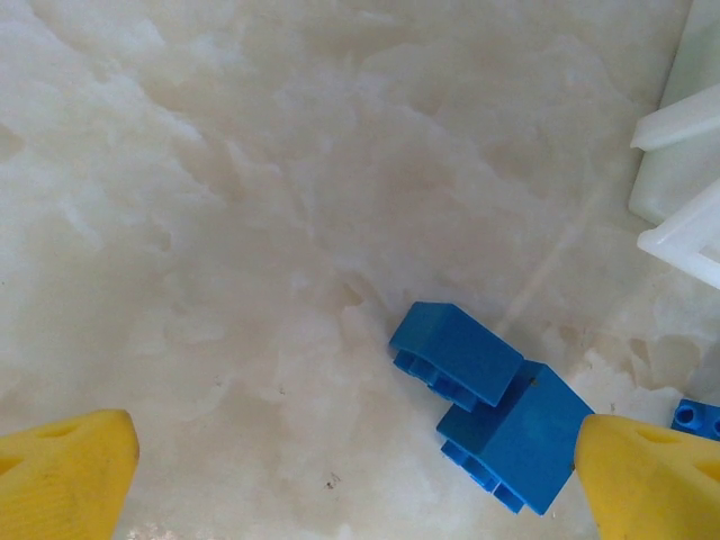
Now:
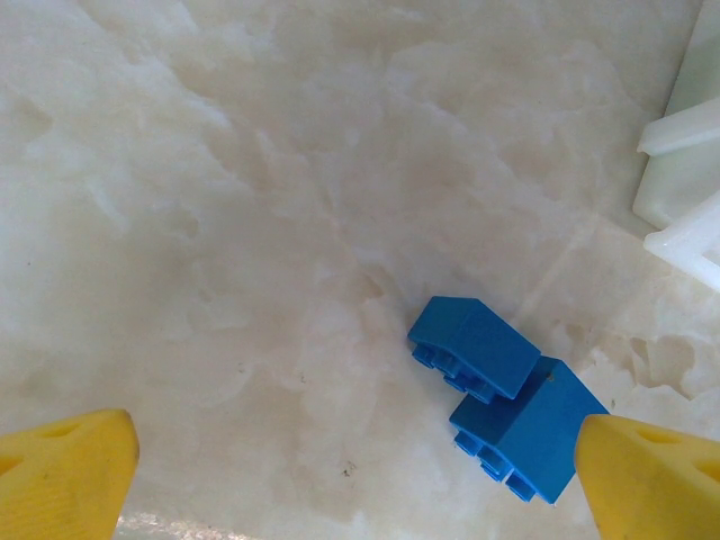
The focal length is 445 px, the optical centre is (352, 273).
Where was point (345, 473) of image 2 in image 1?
[329, 485]
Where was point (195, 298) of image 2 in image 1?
[169, 312]
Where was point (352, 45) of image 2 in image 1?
[323, 52]
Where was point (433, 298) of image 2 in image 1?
[415, 304]
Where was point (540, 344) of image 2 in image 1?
[527, 348]
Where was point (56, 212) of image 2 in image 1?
[29, 231]
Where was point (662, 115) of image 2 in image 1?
[656, 107]
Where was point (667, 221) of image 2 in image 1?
[662, 217]
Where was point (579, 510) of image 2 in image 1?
[580, 520]
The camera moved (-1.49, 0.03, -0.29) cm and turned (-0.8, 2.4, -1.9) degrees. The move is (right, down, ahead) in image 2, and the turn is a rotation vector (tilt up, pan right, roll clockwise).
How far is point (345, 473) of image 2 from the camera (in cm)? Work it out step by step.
Same point in image 1: (329, 485)
Lens distortion: small
Without the rotation = (329, 485) rotated by (0.8, -2.4, 1.9) degrees = (304, 477)
Shift in x = 304 − 345 = -41 px
Pixels from centre = 304 − 352 = -48 px
Depth = (focal length × move right − pixels from centre × move ahead) / shift = (445 × (-1.49) − (-48) × (-0.29)) / (-41) = (-663.05 − 13.92) / (-41) = -676.97 / (-41) = 16.5 cm
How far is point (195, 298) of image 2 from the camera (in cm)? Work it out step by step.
Same point in image 1: (169, 312)
Lens distortion: small
Without the rotation = (169, 312) rotated by (0.8, -2.4, 1.9) degrees = (146, 300)
Shift in x = 146 − 195 = -49 px
Pixels from centre = 146 − 352 = -206 px
Depth = (focal length × move right − pixels from centre × move ahead) / shift = (445 × (-1.49) − (-206) × (-0.29)) / (-49) = (-663.05 − 59.74) / (-49) = -722.79 / (-49) = 14.8 cm
